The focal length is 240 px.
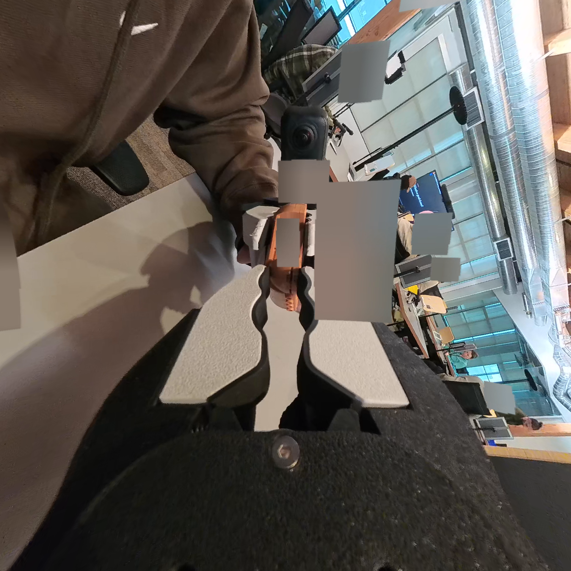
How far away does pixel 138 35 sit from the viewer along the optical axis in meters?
0.16

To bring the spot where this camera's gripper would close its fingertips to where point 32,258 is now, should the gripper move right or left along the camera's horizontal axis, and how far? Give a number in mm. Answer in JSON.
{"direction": "left", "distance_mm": 183}

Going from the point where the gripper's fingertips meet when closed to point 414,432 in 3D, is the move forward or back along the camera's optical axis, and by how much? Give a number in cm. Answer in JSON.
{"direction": "back", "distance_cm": 8.7}

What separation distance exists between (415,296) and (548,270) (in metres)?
3.94

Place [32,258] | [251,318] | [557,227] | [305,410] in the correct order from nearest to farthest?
1. [251,318]
2. [32,258]
3. [305,410]
4. [557,227]

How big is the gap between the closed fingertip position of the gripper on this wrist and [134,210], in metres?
0.20

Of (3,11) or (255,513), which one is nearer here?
(255,513)

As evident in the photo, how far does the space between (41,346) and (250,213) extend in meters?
0.17

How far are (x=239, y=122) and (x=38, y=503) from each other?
1.327 ft

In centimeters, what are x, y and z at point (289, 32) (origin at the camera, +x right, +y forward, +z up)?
(2.8, 164.2, 173.4)

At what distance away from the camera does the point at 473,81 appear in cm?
472.2

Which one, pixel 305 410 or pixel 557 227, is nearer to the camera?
pixel 305 410

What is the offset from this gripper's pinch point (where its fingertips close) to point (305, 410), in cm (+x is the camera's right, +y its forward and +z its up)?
(2.3, 12.9, -15.1)

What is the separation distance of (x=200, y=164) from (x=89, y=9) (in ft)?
0.65

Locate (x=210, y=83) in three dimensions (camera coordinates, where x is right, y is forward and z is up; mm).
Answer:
(-89, 287, 242)

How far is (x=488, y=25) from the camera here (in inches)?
130.98

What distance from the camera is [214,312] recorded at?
0.09m

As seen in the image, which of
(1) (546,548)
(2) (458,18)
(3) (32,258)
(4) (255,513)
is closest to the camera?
(4) (255,513)

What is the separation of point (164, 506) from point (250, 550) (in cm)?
1.7

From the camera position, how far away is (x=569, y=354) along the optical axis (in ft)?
15.61

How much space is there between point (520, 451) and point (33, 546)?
676mm

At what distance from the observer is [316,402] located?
0.240 ft

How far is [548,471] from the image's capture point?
409 millimetres

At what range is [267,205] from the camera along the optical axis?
228mm

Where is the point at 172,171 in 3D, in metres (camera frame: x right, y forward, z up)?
(-0.665, 1.408, 0.670)

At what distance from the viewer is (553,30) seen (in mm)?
3166

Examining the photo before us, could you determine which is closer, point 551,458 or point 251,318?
point 251,318
